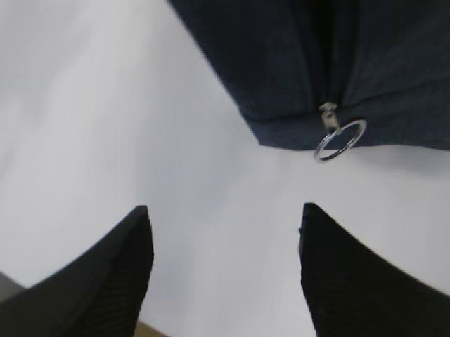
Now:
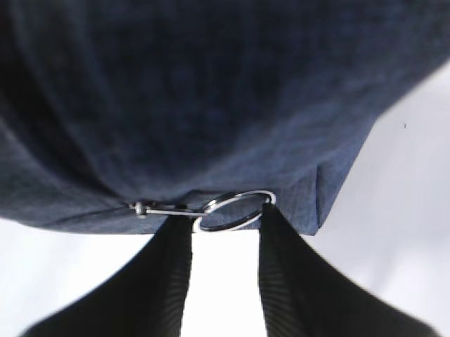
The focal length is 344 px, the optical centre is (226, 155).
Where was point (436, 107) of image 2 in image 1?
out of view
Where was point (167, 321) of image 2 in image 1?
on the gripper
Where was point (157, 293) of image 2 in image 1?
on the gripper
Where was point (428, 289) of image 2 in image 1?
out of view
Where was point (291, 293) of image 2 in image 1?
on the gripper
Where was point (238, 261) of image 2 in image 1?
[362, 171]
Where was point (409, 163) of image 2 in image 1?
out of view
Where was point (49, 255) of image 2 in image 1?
[213, 164]
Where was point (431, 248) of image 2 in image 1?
out of view
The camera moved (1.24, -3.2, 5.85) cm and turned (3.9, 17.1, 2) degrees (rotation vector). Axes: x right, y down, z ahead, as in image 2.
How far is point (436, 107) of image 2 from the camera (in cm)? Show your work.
In image 1: out of view, so can't triangulate
Estimated depth ≈ 18.5 cm
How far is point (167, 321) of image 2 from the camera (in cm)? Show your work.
In image 1: it moves with the camera, so can't triangulate
Estimated depth ≈ 7.8 cm
